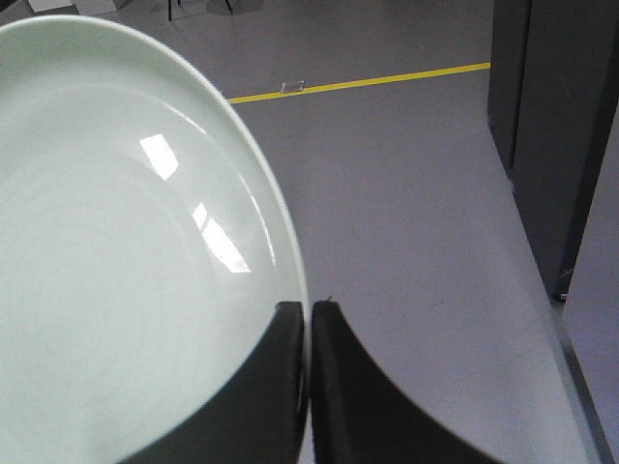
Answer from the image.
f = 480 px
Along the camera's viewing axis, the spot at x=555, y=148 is 1115 mm out.
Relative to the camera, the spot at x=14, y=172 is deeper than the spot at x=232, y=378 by 84 mm.
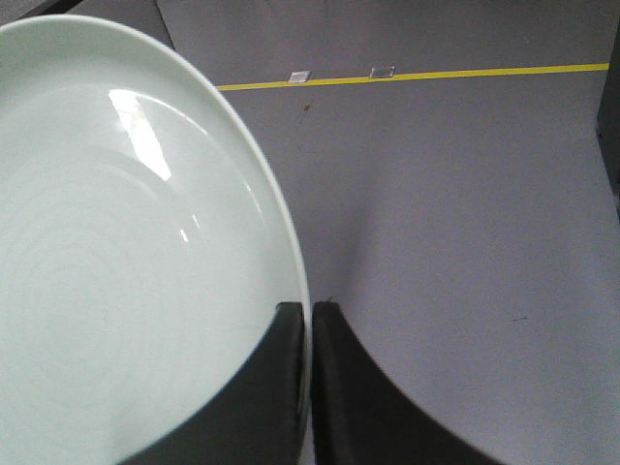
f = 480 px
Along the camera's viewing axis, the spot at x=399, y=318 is 1328 mm out.
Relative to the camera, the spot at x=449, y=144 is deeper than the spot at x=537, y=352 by 672 mm.
